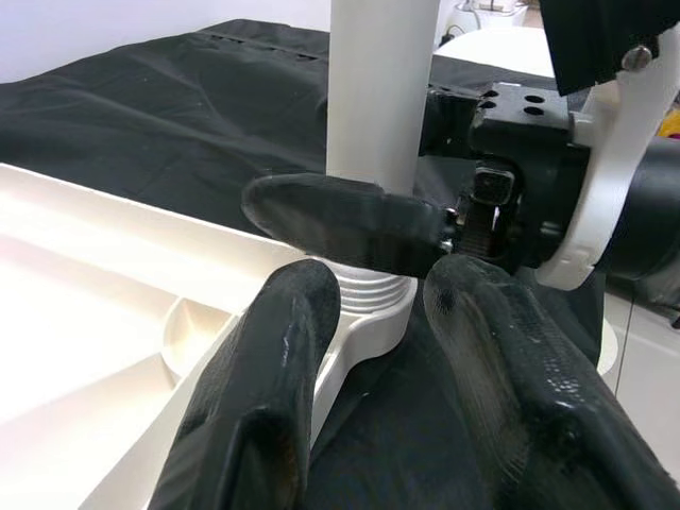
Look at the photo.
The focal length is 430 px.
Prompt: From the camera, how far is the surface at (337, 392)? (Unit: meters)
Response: 0.192

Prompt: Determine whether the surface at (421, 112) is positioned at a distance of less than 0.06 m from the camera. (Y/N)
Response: N

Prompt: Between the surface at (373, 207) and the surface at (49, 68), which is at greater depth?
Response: surface at (49, 68)

